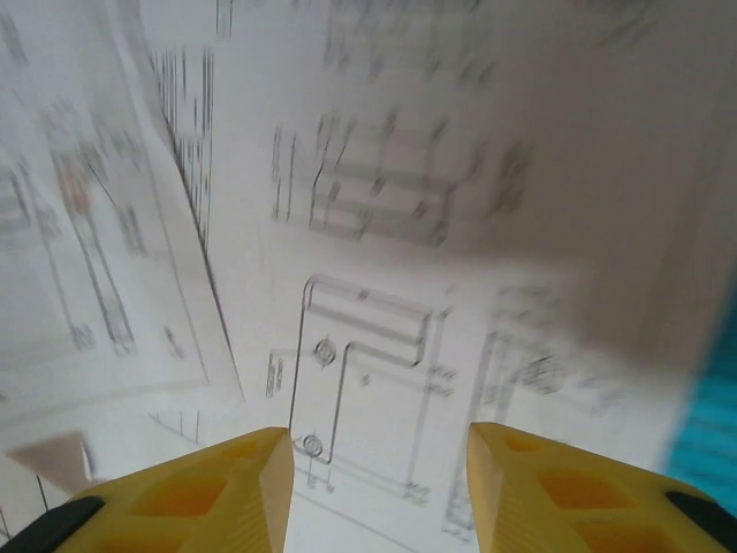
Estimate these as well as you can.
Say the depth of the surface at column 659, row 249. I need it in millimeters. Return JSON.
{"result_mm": 96}
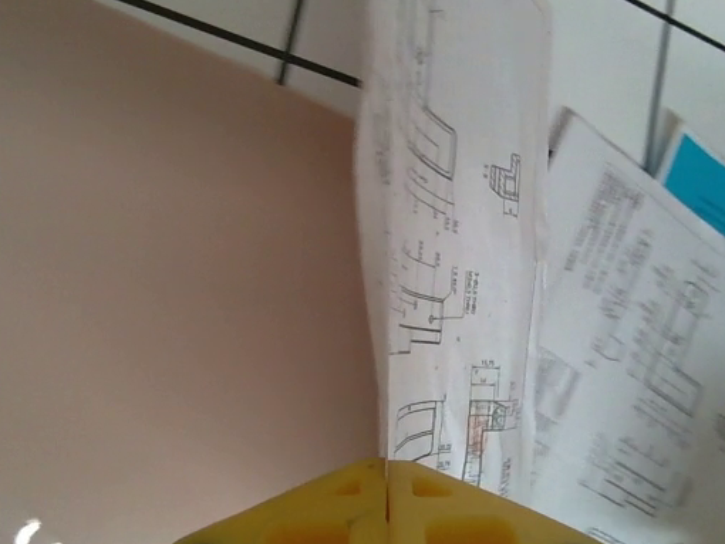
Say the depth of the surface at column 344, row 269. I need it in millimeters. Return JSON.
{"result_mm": 241}
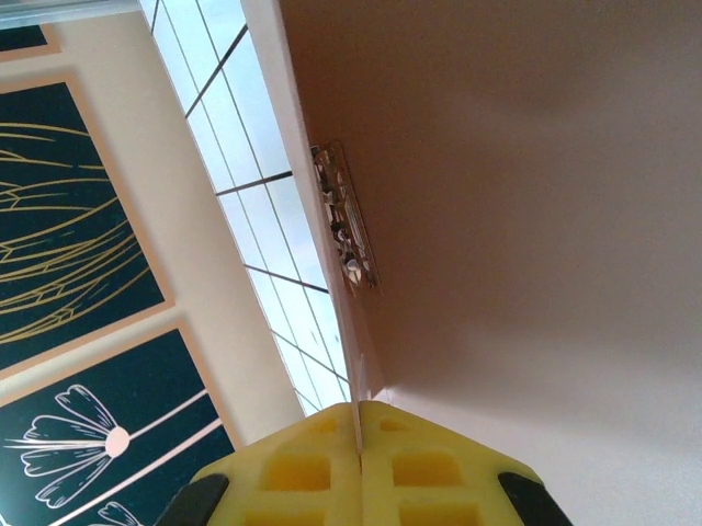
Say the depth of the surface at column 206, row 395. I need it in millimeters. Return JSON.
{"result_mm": 640}
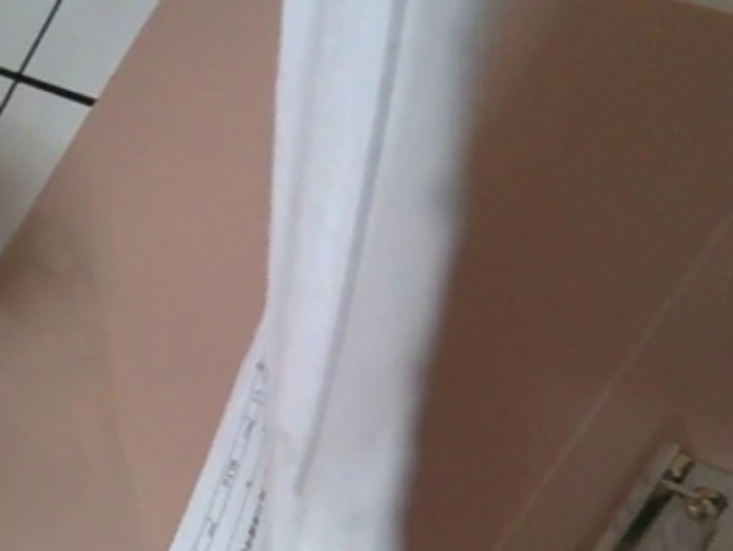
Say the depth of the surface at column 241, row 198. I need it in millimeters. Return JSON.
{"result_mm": 291}
